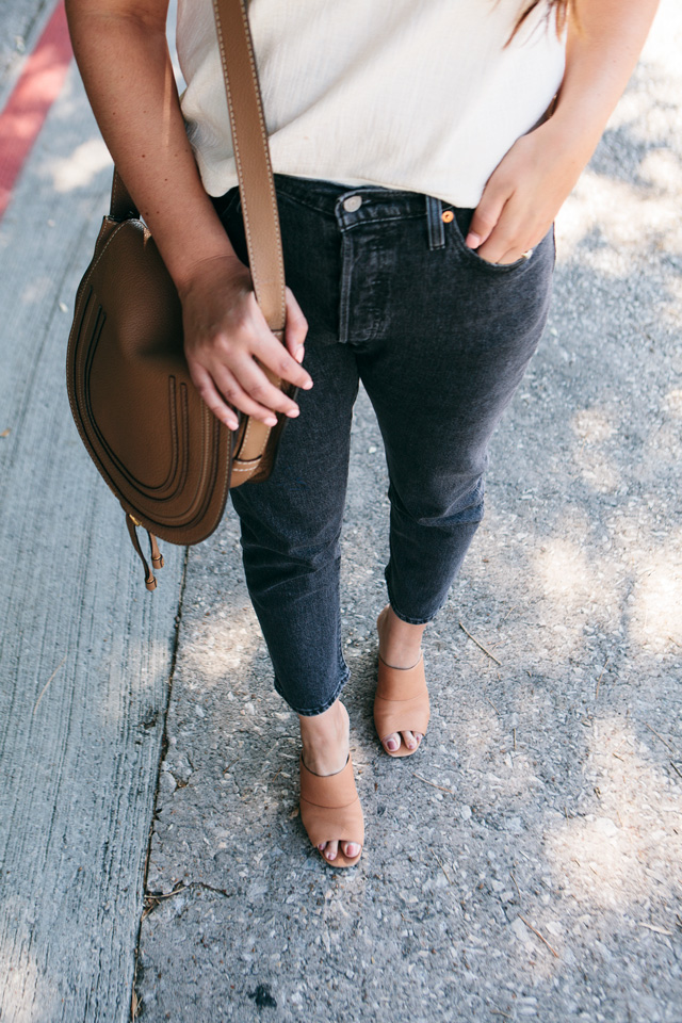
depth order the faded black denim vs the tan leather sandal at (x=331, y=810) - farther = the tan leather sandal
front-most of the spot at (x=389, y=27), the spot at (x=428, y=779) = the spot at (x=389, y=27)
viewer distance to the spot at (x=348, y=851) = 1.39 meters
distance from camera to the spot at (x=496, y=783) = 1.48 meters
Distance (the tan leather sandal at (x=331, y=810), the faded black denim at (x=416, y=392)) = 0.63 meters
